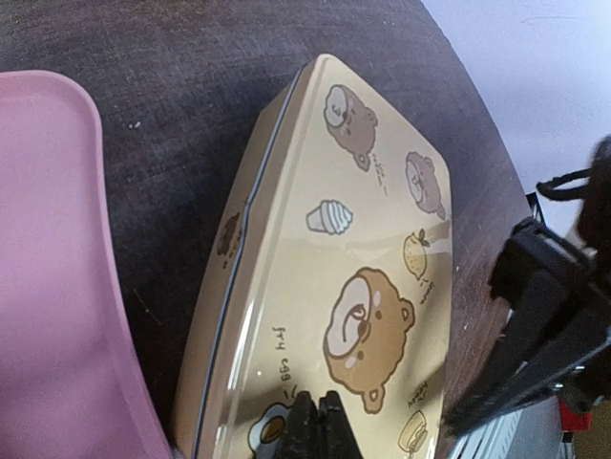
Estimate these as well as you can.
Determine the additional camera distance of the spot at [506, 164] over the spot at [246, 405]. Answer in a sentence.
The additional distance from the camera to the spot at [506, 164], beyond the spot at [246, 405], is 39.7 cm.
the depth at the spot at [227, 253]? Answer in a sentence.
The distance from the camera to the spot at [227, 253] is 11.7 cm.
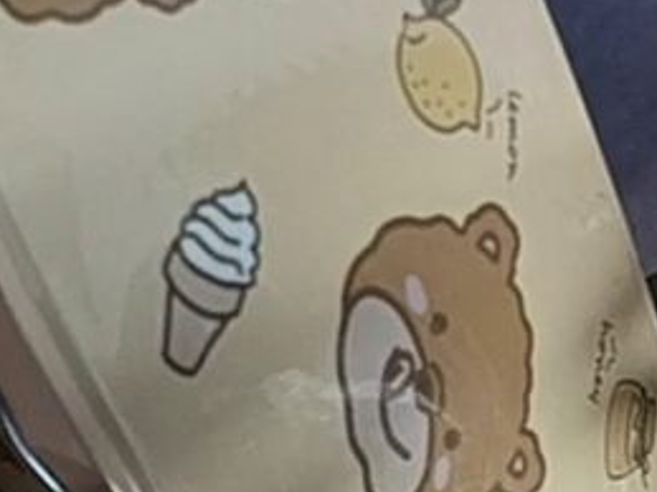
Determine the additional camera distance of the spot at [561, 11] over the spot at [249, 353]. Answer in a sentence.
The additional distance from the camera to the spot at [561, 11], beyond the spot at [249, 353], is 18.3 cm.
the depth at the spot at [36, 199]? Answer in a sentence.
The distance from the camera to the spot at [36, 199] is 8.6 cm.
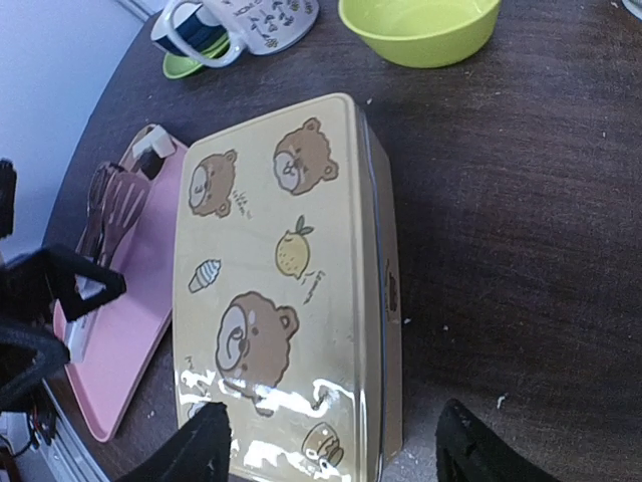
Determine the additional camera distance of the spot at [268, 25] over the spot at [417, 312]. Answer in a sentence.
The additional distance from the camera to the spot at [268, 25], beyond the spot at [417, 312], is 8.0 cm.
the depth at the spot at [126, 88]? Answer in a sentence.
The distance from the camera to the spot at [126, 88] is 46.1 cm.
